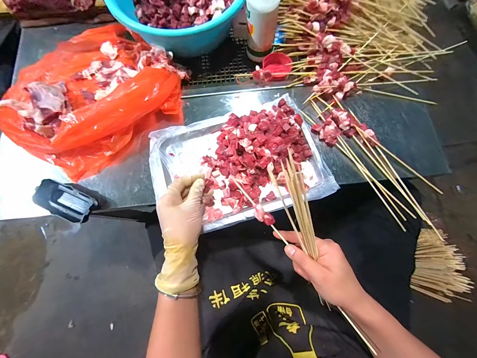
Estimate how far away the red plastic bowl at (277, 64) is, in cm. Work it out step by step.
Edge pixels: (262, 65), (292, 65)
Physical size ~ 6.8 cm
Size in the image = 292 - 262 = 30 px
Focal length ~ 200 px
Depth = focal length * physical size / size in the image = 200 * 6.8 / 30 = 45.3 cm
